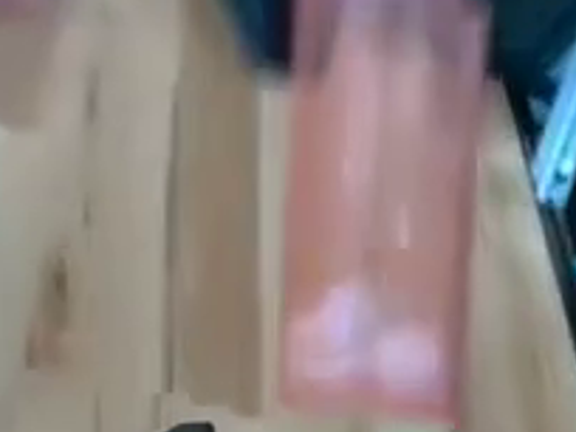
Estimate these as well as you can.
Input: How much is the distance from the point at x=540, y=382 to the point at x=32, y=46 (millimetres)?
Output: 274 millimeters
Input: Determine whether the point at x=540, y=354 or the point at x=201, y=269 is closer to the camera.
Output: the point at x=201, y=269
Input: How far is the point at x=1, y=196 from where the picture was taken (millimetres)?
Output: 340 millimeters
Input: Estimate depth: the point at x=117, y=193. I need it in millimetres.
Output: 370 millimeters
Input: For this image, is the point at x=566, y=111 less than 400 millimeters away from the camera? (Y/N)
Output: N
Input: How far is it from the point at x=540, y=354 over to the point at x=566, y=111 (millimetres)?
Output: 177 millimeters
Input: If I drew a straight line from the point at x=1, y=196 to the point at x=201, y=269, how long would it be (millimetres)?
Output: 79 millimeters
